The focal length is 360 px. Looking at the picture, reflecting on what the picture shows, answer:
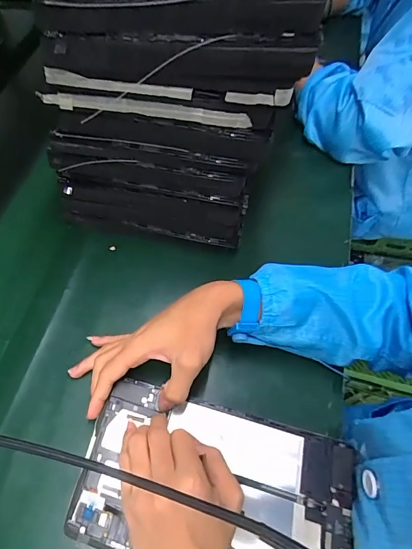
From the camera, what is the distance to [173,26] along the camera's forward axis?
1.032 ft

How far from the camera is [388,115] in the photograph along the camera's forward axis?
56.4cm

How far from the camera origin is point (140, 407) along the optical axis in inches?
14.73

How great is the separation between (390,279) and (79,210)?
385mm

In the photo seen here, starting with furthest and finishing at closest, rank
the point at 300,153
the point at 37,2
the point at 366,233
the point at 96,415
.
the point at 366,233 > the point at 300,153 > the point at 96,415 > the point at 37,2

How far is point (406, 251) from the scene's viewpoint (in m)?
0.979

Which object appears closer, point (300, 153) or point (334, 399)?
point (334, 399)

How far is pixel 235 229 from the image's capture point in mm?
503

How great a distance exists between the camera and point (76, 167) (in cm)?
42.4

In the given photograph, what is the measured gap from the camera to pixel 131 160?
41.7cm

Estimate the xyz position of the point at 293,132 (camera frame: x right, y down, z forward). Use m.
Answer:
(0.135, -0.245, 0.692)

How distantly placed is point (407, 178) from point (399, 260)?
281 millimetres

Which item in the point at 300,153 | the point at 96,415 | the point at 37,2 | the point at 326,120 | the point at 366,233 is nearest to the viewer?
the point at 37,2

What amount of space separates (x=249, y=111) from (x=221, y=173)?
0.069 metres

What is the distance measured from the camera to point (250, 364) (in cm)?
45.0

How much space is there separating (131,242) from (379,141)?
38.2 centimetres

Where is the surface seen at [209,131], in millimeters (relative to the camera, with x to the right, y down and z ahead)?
(-4, -149, 396)

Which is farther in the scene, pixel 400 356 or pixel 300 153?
pixel 300 153

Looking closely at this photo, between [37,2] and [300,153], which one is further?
[300,153]

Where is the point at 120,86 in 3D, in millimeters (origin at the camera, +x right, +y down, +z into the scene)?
(-90, -186, 355)

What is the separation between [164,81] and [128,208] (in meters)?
0.174

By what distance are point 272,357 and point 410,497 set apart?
7.90 inches

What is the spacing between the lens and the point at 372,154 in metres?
0.621
